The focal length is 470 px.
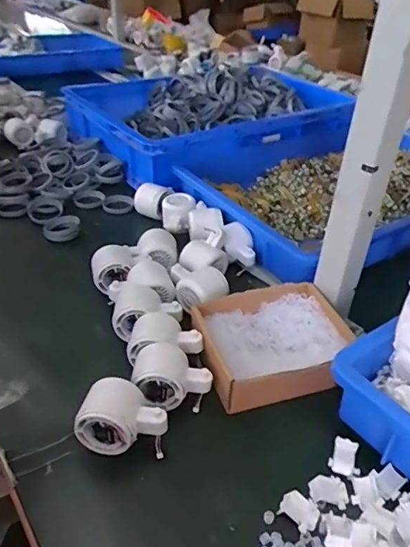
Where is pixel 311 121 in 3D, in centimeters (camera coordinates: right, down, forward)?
(23.2, -33.3, 102.6)

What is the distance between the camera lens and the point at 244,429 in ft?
1.63

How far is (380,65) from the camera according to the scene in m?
0.44

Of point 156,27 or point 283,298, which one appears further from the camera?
point 156,27

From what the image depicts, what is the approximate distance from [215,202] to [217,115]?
13.10 inches

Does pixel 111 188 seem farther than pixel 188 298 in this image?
Yes

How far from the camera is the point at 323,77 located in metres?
1.64

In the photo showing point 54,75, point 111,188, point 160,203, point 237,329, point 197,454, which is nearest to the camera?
point 197,454

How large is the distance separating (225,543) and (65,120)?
97.9 cm

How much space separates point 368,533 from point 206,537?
13.7 cm

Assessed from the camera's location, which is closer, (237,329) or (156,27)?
(237,329)

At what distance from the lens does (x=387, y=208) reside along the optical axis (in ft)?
2.80

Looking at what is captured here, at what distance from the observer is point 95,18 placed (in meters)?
2.25

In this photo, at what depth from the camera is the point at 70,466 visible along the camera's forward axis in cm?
44.9

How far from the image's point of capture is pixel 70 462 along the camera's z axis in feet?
1.48

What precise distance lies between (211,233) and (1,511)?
81.0cm

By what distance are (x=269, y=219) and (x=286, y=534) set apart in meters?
0.53

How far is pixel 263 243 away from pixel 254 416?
10.79 inches

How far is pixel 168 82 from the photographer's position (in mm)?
1142

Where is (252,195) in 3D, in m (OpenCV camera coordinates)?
(0.093, -0.152, 0.914)

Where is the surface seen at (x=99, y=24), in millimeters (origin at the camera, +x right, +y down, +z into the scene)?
(-516, -1224, 2305)

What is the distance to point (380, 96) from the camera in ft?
1.50

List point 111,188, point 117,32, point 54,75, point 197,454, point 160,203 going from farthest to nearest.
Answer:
1. point 117,32
2. point 54,75
3. point 111,188
4. point 160,203
5. point 197,454
